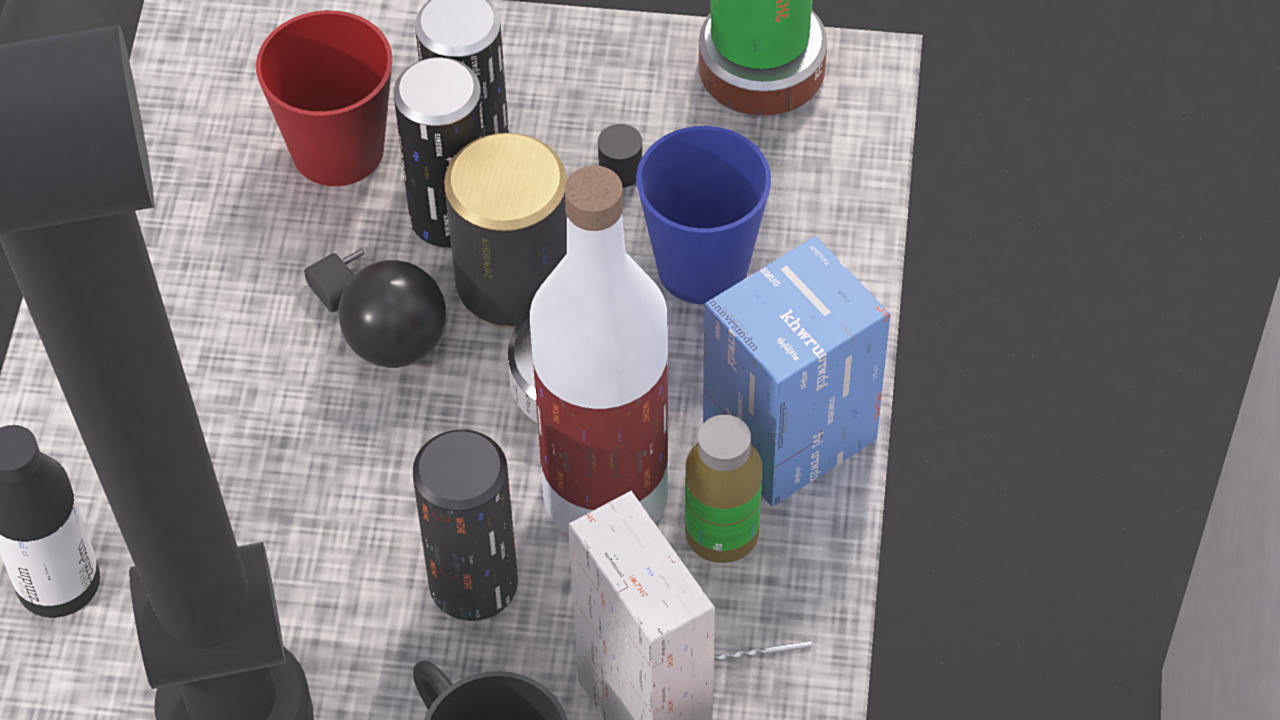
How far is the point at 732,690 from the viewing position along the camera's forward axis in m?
1.654

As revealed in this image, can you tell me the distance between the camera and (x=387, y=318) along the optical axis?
1.732 m

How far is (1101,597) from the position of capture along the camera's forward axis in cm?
268.6

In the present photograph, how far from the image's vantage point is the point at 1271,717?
1972mm

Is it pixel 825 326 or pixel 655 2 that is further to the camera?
pixel 655 2

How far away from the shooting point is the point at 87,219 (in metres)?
1.030

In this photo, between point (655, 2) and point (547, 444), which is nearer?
point (547, 444)

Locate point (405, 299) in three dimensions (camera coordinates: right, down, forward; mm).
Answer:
(-143, -37, 1734)

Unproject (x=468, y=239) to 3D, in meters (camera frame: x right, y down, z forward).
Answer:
(-0.104, -0.073, 1.731)

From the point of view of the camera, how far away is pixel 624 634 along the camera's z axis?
1511 mm

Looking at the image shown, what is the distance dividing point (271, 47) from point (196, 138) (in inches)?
4.05

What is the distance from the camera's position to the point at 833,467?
173.7cm

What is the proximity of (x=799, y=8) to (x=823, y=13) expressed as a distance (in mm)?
1279

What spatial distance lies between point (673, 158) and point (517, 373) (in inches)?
6.67

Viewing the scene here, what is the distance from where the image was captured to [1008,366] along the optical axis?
2834 millimetres

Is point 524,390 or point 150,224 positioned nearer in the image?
point 524,390

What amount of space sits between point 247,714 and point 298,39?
0.474m
